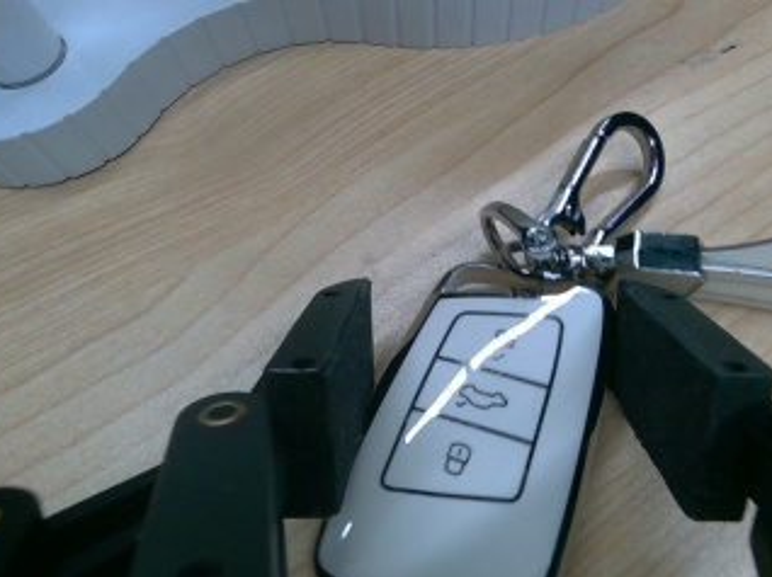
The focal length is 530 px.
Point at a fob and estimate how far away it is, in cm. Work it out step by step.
Pixel: (457, 507)
Edges: (377, 412), (581, 464)
Size in pixels = √((581 − 377)² + (464 − 412)²) = 211 px
Real size ≈ 3.2 cm
Distance from the camera = focal length × real size / size in pixels = 530 × 3.2 / 211 = 8.0 cm
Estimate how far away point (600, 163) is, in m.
0.13
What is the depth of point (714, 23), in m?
0.15
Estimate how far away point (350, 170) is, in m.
0.13
